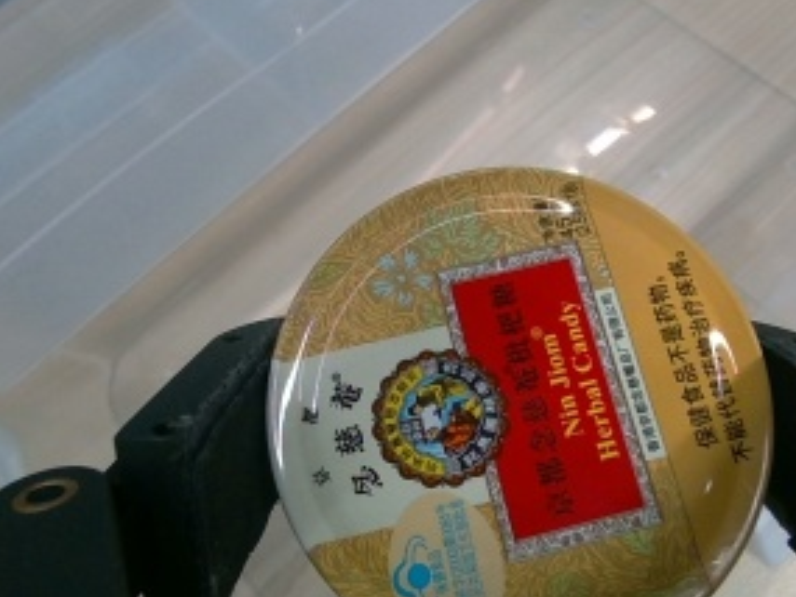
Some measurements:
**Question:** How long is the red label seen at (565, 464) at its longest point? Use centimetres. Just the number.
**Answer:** 3.4

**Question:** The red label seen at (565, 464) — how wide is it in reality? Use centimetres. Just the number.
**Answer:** 1.4

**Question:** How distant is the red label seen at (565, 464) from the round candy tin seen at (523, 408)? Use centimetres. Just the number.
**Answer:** 0.9

